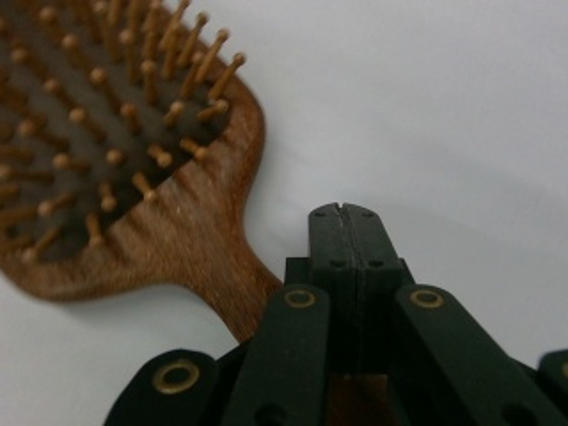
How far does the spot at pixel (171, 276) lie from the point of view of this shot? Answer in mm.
Close to 91 mm.

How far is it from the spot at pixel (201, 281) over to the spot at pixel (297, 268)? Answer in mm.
roughly 22 mm

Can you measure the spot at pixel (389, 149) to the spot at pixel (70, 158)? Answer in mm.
About 91 mm apart.

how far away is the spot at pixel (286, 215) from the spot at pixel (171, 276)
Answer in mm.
That's roughly 42 mm.

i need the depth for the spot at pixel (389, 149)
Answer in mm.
Roughly 125 mm.

